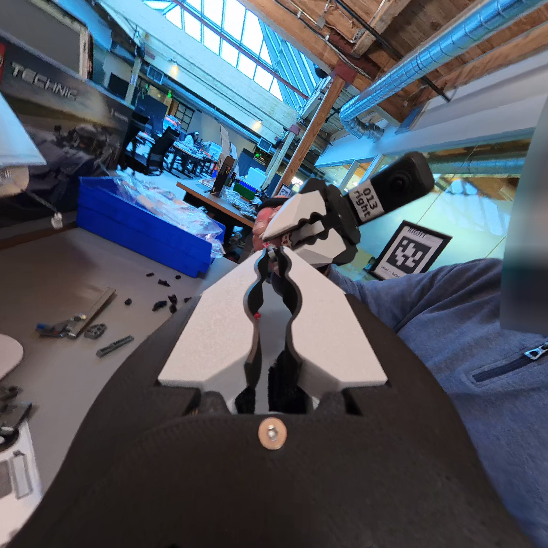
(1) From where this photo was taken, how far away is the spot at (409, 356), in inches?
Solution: 2.8
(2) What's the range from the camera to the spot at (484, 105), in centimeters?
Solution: 236.6
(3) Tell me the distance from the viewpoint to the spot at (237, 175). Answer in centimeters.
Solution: 324.3
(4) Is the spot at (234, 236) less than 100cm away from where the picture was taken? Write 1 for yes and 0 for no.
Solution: 0
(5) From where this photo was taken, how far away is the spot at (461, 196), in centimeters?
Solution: 292.0
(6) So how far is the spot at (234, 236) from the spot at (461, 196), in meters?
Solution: 2.982
